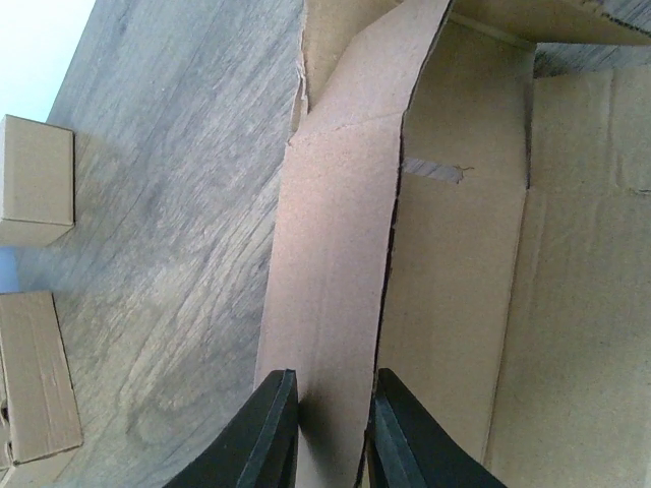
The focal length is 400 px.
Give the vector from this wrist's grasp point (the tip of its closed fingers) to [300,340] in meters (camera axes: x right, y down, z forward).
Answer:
(-0.008, -0.012, 0.003)

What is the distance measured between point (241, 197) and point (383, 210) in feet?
0.615

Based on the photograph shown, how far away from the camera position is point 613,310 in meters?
0.130

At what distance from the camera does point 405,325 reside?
5.66 inches

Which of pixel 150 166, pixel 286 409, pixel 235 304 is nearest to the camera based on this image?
pixel 286 409

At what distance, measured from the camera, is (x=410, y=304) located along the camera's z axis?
143mm

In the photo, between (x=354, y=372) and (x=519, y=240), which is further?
(x=519, y=240)

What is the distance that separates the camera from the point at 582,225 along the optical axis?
13.8 centimetres

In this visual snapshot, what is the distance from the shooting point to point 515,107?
0.472ft

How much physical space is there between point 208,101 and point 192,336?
0.165 m

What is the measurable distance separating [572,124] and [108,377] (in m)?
0.388

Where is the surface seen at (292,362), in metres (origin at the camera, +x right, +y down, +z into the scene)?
(-0.009, 0.029, 0.101)

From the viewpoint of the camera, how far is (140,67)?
353 millimetres

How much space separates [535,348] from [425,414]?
97mm

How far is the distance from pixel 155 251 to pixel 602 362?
0.296m

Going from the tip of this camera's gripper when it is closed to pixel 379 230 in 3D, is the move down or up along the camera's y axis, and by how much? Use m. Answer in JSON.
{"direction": "up", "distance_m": 0.038}

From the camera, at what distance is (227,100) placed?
267 millimetres

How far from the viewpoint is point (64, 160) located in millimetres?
427

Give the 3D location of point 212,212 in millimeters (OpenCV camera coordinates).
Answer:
(-79, -23, 269)

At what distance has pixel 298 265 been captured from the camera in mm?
103

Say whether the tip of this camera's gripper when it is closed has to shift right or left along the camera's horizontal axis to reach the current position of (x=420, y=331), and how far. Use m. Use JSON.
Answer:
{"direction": "right", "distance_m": 0.033}

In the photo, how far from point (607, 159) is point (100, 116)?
0.437 metres

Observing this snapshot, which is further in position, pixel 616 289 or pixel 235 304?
pixel 235 304

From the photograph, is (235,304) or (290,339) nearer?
(290,339)

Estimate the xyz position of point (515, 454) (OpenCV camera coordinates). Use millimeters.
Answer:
(69, 78, 147)

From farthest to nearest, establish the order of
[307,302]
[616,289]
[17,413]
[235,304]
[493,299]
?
[17,413] > [235,304] > [493,299] > [616,289] > [307,302]

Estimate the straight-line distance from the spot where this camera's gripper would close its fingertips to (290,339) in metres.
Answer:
0.017
